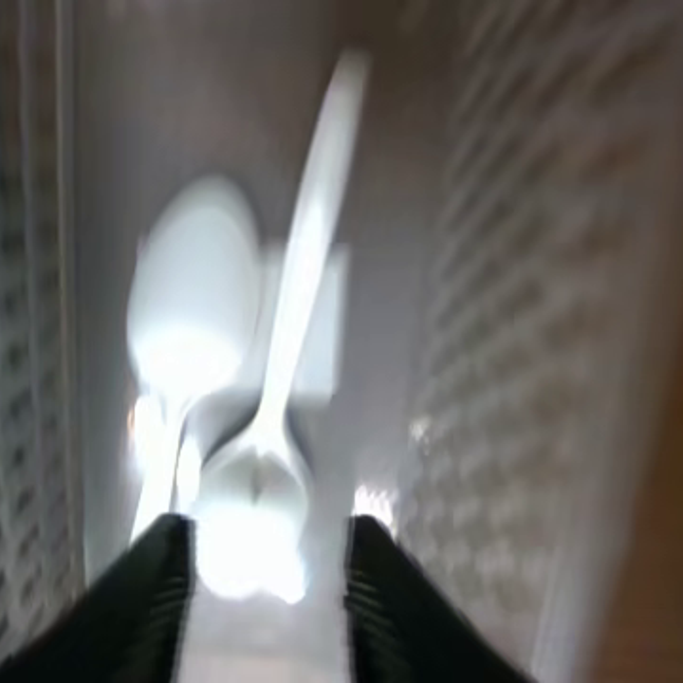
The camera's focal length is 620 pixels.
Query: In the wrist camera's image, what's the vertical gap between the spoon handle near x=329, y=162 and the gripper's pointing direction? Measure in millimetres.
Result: 45 millimeters up relative to the gripper axis.
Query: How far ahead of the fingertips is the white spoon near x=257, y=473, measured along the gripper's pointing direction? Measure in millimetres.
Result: The white spoon near x=257, y=473 is 85 millimeters ahead.
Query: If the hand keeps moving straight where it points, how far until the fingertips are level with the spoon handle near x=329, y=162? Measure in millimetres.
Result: Something like 102 millimeters.
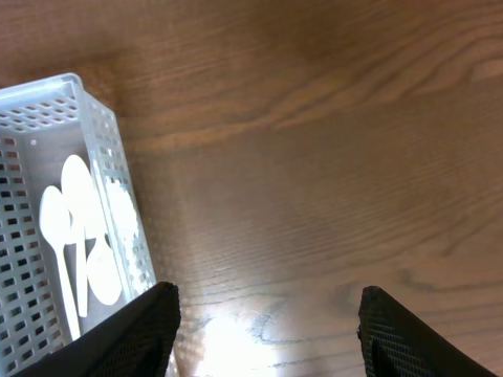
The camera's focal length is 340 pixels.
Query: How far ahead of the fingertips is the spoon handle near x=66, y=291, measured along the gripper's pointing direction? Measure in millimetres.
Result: The spoon handle near x=66, y=291 is 202 millimeters ahead.
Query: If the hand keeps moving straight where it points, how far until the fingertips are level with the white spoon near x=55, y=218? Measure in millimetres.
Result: Something like 231 millimeters.
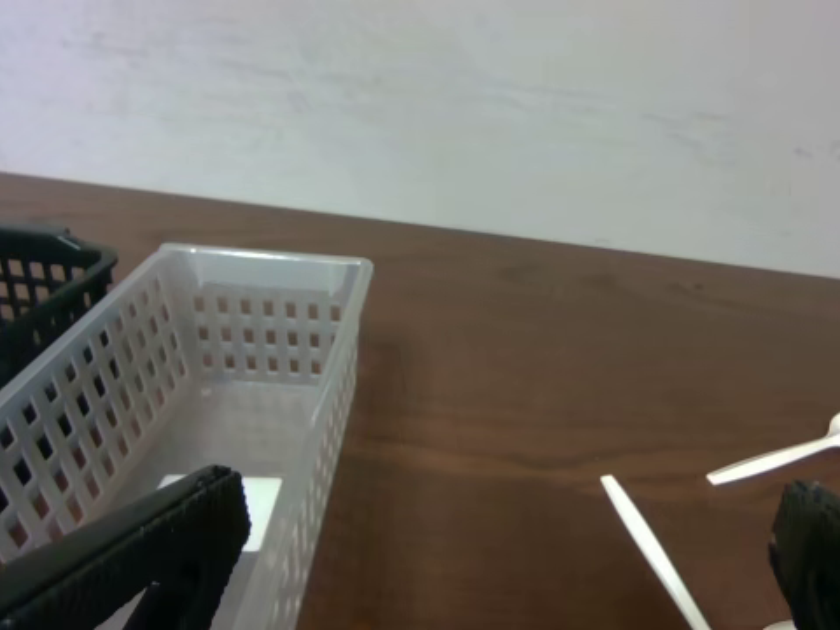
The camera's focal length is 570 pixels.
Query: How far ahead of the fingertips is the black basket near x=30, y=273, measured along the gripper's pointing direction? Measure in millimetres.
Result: The black basket near x=30, y=273 is 239 millimeters ahead.
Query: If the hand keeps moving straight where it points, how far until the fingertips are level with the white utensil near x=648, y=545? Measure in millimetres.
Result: Something like 151 millimeters.
